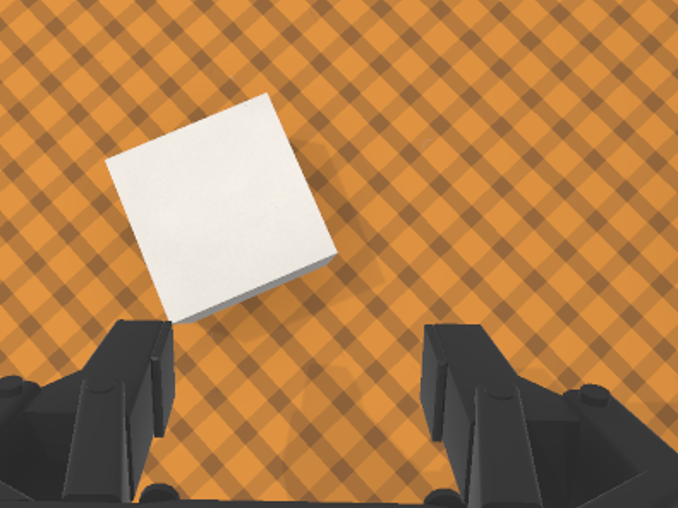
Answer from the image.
1. So how far away from us is the block near column 220, row 210 in this picture?
A. 14cm
B. 22cm
B
2. Estimate depth: the spot at column 251, row 467.
A. 26cm
B. 13cm
A
3. Work out how far the spot at column 673, row 273 is from the block near column 220, row 210.
A. 32cm
B. 16cm
B
4. Tell me how far into the scene the spot at column 673, row 273 sits, measured from the camera.
A. 78cm
B. 132cm
C. 28cm
D. 47cm
C
